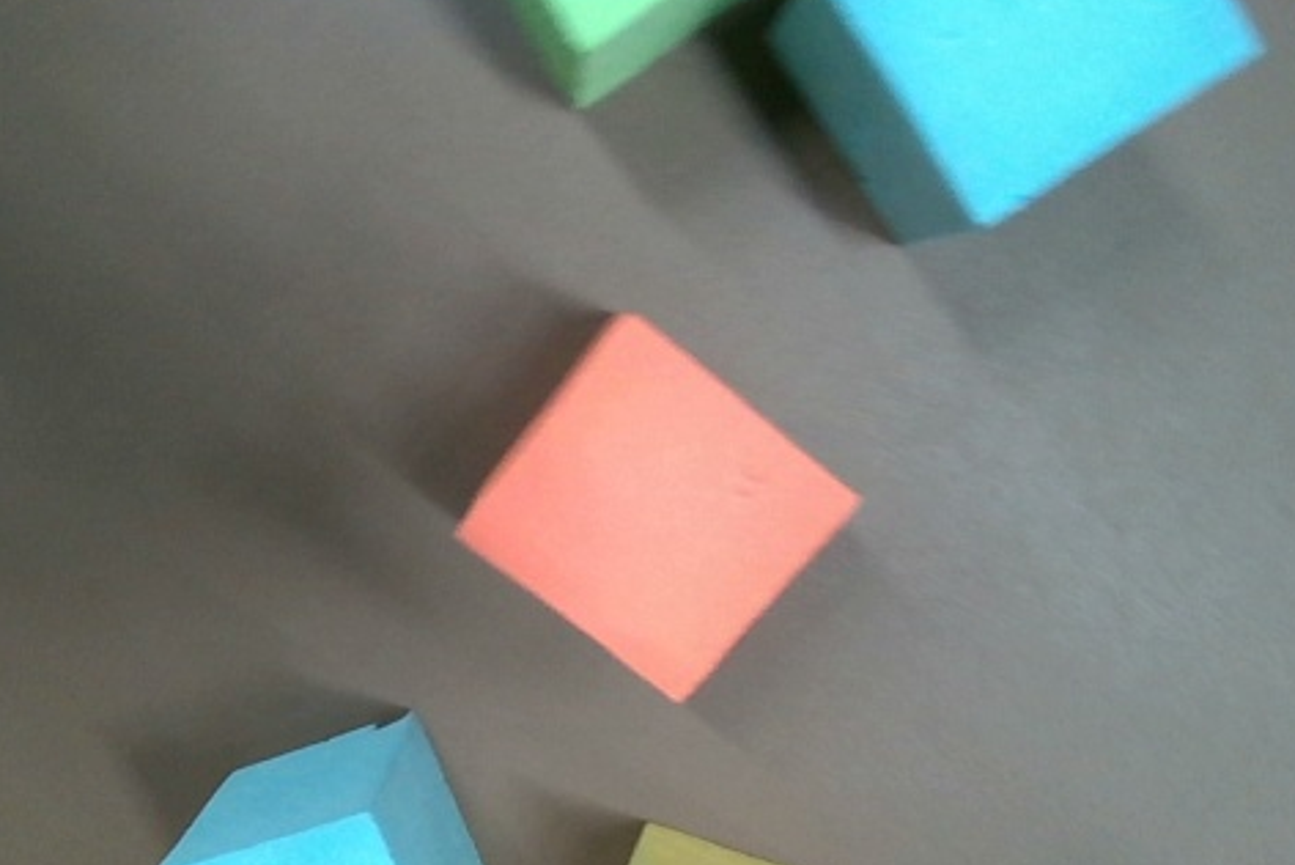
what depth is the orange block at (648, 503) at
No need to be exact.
0.22 metres

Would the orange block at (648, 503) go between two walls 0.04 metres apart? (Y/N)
N

